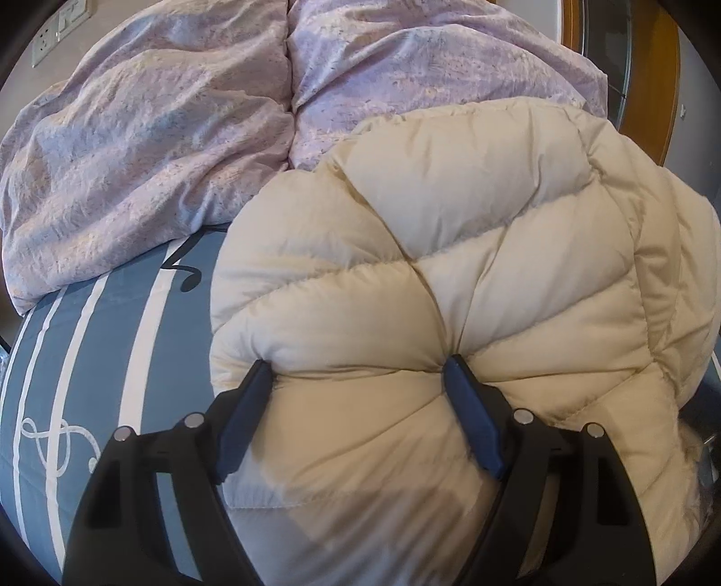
<question>depth of pixel <434, 258>
(1) 10.8 cm
(2) 44.0 cm
(3) 88.8 cm
(4) 21.8 cm</question>
<answer>(1) 10.8 cm</answer>
<question>Pixel <168, 115> or pixel <483, 330>: which one is nearer the camera?
(1) pixel <483, 330>
(2) pixel <168, 115></question>
<answer>(1) pixel <483, 330></answer>
<question>How far from the camera would you say pixel <233, 290> is?
(1) 10.8 cm
(2) 15.8 cm</question>
<answer>(1) 10.8 cm</answer>
